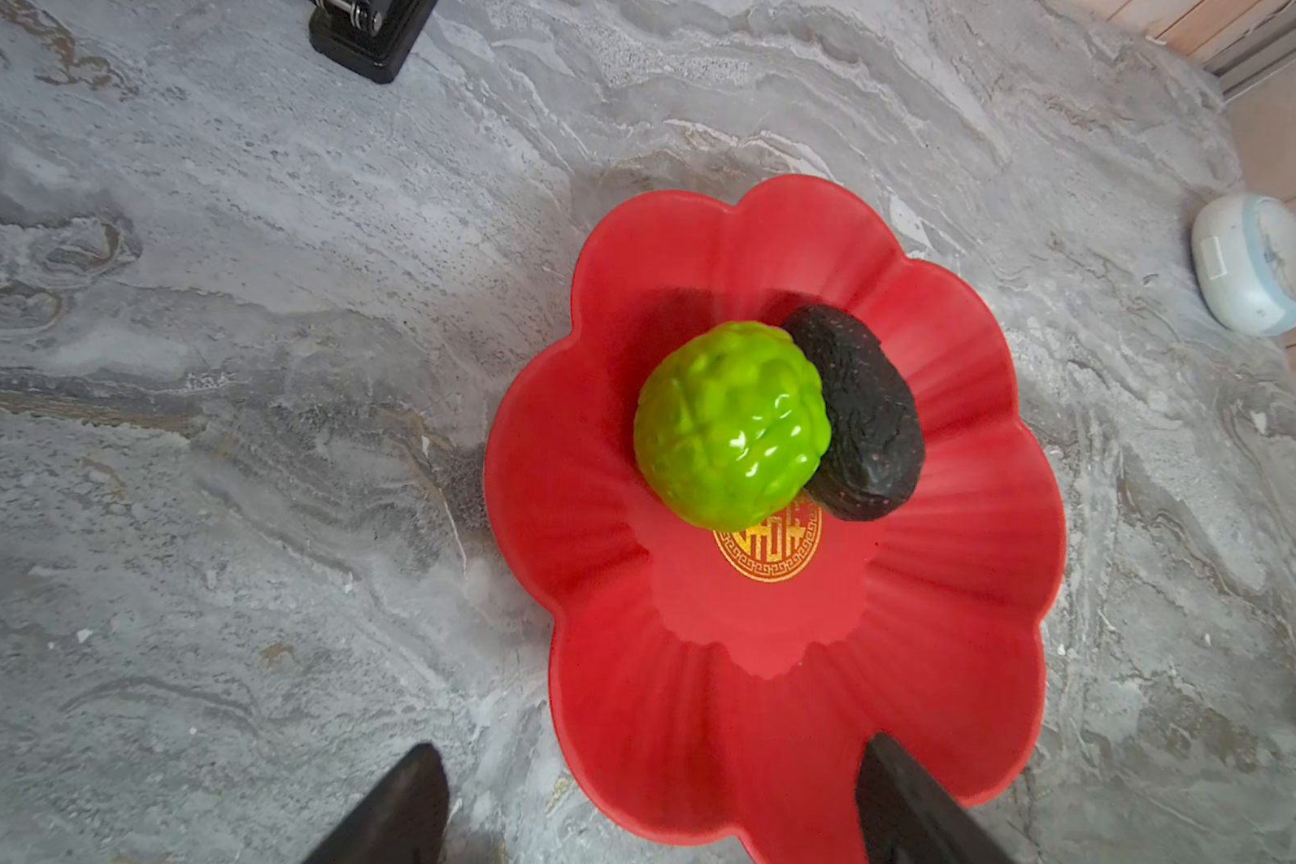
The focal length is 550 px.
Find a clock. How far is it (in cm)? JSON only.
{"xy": [1250, 262], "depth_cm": 40.0}
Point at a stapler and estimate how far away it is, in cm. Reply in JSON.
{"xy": [368, 6], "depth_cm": 20.1}
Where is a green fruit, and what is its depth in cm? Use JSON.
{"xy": [730, 423], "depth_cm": 17.9}
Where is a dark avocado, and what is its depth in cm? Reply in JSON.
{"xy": [867, 410], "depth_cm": 21.9}
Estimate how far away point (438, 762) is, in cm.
9.1
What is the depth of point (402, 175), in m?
0.225
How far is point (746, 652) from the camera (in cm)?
23.9
